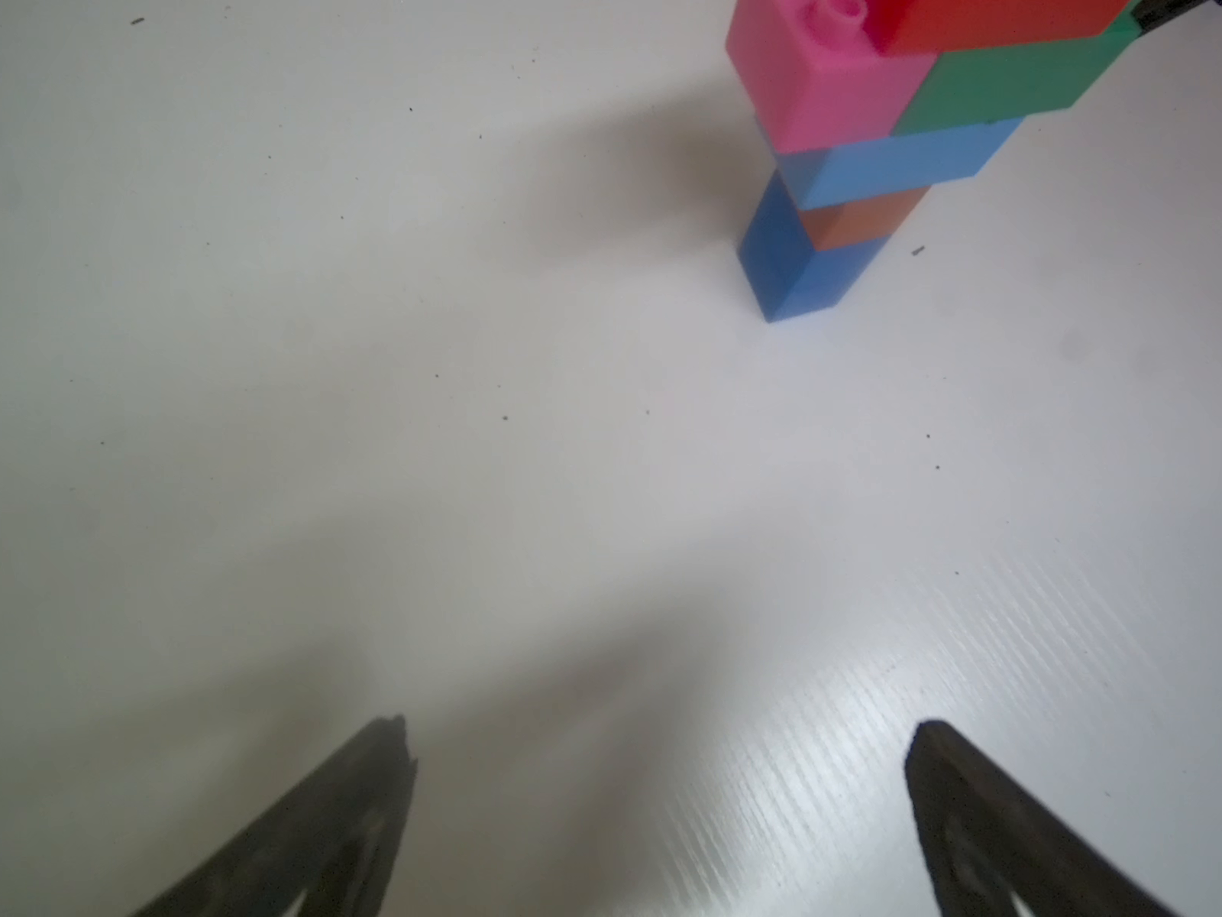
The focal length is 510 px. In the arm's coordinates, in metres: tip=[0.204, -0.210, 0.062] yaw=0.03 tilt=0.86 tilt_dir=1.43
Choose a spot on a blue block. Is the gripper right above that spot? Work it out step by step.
Blue block: pixel (802, 278)
Spot straight below the gripper: (625, 722)
Offset right in the picture ≈ 0.052 m
Offset up in the picture ≈ 0.124 m
Picture right, in the arm's axes = (cos(yaw), sin(yaw)) = (cos(0.03), sin(0.03)) = (1.000, 0.030)
Picture up, in the arm's axes = (-sin(yaw), cos(yaw)) = (-0.030, 1.000)
Move = offset right · picture right + offset up · picture up = 0.052 · (1.000, 0.030) + 0.124 · (-0.030, 1.000) = (0.048, 0.126) m
Target = tip + move = (0.204, -0.210) + (0.048, 0.126) = (0.252, -0.084) m
Length of the move = √(0.048² + 0.126²) = 0.135 m
Lined up (within 0.02 m)? 0.135 ≥ 0.02, so no
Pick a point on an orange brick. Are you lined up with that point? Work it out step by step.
Orange brick: pixel (858, 221)
Spot straight below the gripper: (625, 722)
Offset right in the picture ≈ 0.059 m
Offset up in the picture ≈ 0.126 m
Picture right, in the arm's axes = (cos(yaw), sin(yaw)) = (cos(0.03), sin(0.03)) = (1.000, 0.030)
Picture up, in the arm's axes = (-sin(yaw), cos(yaw)) = (-0.030, 1.000)
Move = offset right · picture right + offset up · picture up = 0.059 · (1.000, 0.030) + 0.126 · (-0.030, 1.000) = (0.055, 0.128) m
Target = tip + move = (0.204, -0.210) + (0.055, 0.128) = (0.259, -0.082) m
Length of the move = √(0.055² + 0.128²) = 0.139 m
Lined up (within 0.02 m)? 0.139 ≥ 0.02, so no
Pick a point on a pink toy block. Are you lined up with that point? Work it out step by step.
Pink toy block: pixel (827, 93)
Spot straight below the gripper: (625, 722)
Offset right in the picture ≈ 0.026 m
Offset up in the picture ≈ 0.114 m
Picture right, in the arm's axes = (cos(yaw), sin(yaw)) = (cos(0.03), sin(0.03)) = (1.000, 0.030)
Picture up, in the arm's axes = (-sin(yaw), cos(yaw)) = (-0.030, 1.000)
Move = offset right · picture right + offset up · picture up = 0.026 · (1.000, 0.030) + 0.114 · (-0.030, 1.000) = (0.023, 0.115) m
Target = tip + move = (0.204, -0.210) + (0.023, 0.115) = (0.227, -0.095) m
Length of the move = √(0.023² + 0.115²) = 0.117 m
Lined up (within 0.02 m)? 0.117 ≥ 0.02, so no
